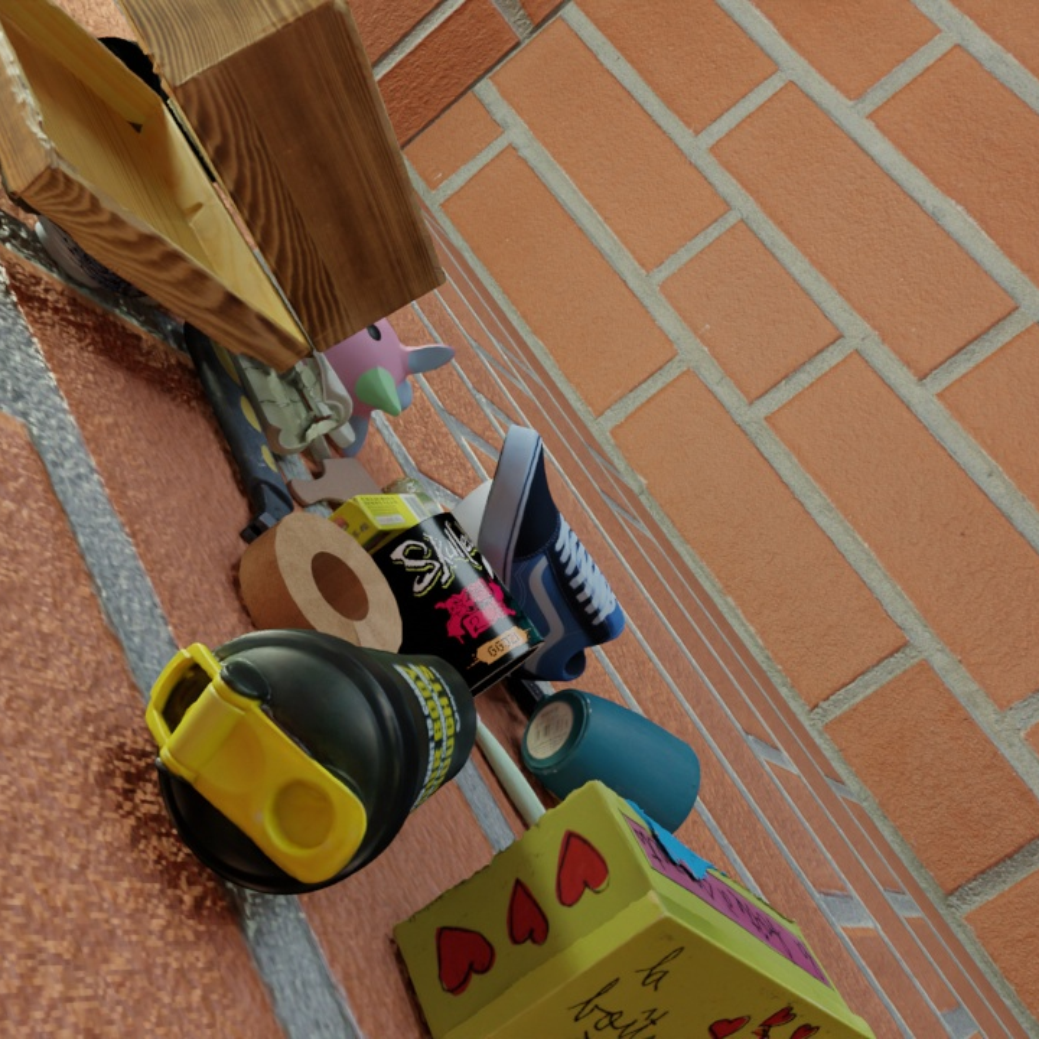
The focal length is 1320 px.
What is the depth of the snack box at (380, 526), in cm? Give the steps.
Opposite edges: (348, 534), (413, 494)
Real size across the view ≈ 5.2 cm
Apparent size = sqrt((413 - 348)^2 + (534 - 494)^2) = 76 px
Depth = focal length * real size / apparent size = 1320 * 5.2 / 76 = 90.3 cm
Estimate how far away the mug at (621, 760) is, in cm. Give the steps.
Opposite edges: (524, 732), (700, 782)
Real size across the view ≈ 12.7 cm
Apparent size = sqrt((700 - 524)^2 + (782 - 732)^2) = 183 px
Depth = focal length * real size / apparent size = 1320 * 12.7 / 183 = 91.6 cm
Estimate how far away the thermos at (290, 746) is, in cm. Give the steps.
Opposite edges: (146, 723), (475, 723)
Real size across the view ≈ 13.6 cm
Apparent size = 475 - 146 = 329 px
Depth = focal length * real size / apparent size = 1320 * 13.6 / 329 = 54.6 cm
